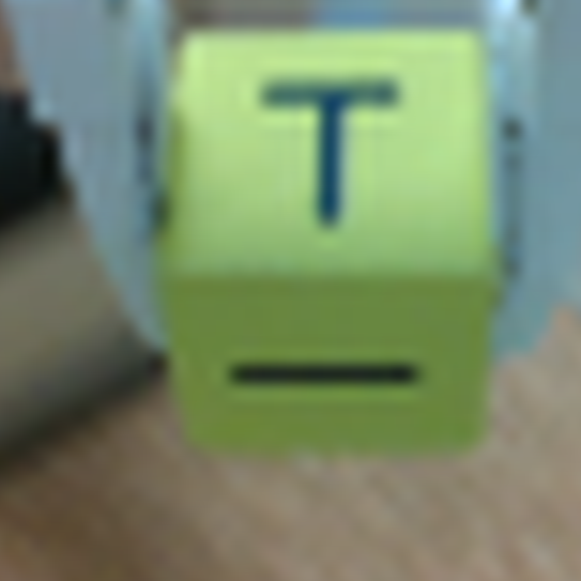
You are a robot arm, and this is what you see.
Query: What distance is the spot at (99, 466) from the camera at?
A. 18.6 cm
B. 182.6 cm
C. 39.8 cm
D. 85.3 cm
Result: C
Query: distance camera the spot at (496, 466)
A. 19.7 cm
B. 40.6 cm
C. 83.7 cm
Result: B
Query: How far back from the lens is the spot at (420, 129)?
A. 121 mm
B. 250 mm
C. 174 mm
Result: C
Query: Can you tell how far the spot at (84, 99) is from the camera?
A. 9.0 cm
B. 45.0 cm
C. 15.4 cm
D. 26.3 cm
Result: C
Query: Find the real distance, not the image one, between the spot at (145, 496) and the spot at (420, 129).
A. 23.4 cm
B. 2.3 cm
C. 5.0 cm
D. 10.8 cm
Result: A
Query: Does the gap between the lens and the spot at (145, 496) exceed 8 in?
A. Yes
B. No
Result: A
